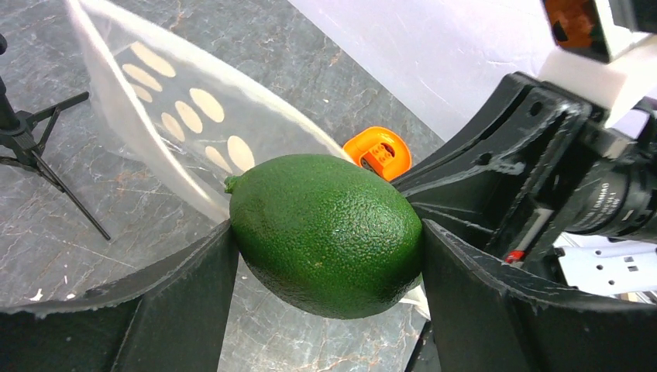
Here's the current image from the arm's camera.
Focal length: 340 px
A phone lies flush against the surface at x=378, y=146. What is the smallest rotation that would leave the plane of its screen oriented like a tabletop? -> 4°
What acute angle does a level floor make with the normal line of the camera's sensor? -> 52°
